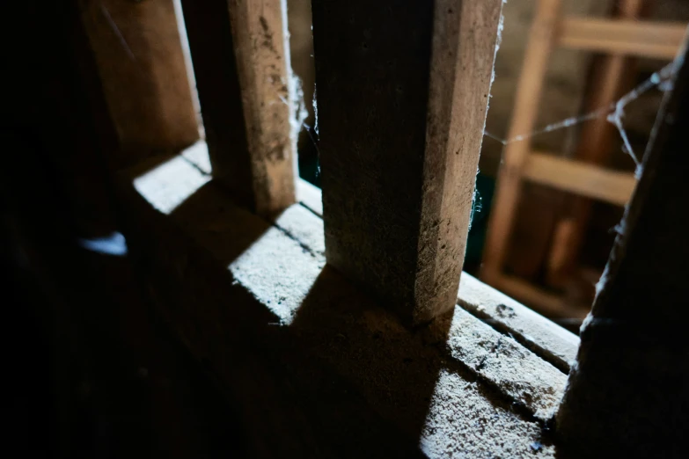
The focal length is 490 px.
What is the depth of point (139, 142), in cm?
82.4
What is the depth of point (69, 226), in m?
1.44
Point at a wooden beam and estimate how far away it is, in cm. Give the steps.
Position in the image: (580, 178)
Endpoints: (524, 164), (633, 191)
Apparent span = sqrt((633 - 524)^2 + (191 - 164)^2) = 112 px
Actual span ≈ 30.0 cm
Depth = focal length * actual span / apparent span = 490 * 30.0 / 112 = 131.2 cm
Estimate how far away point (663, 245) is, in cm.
36.2
